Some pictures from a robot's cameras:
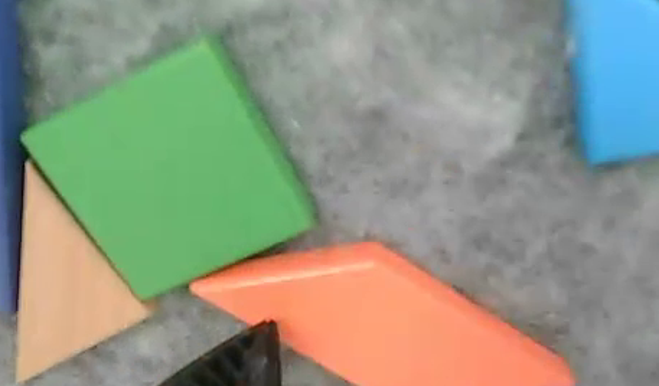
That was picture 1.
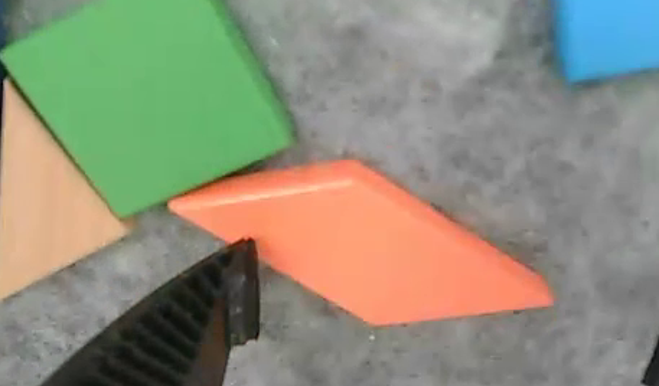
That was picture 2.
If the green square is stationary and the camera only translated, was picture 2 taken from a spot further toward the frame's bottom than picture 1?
Yes
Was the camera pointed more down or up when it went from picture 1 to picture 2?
Down
